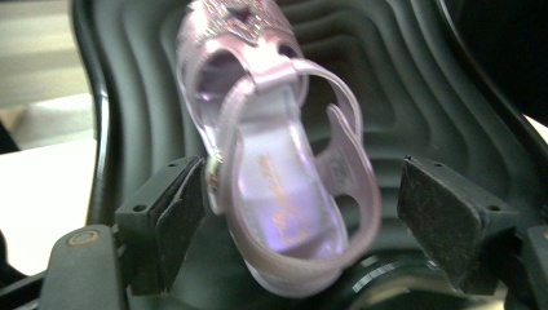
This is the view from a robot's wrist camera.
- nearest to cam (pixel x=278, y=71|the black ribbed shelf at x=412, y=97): Pixel x=278, y=71
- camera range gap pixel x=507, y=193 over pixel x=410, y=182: 0.09 metres
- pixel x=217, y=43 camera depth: 0.13 metres
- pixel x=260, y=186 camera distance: 0.14 metres
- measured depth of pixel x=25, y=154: 0.38 metres
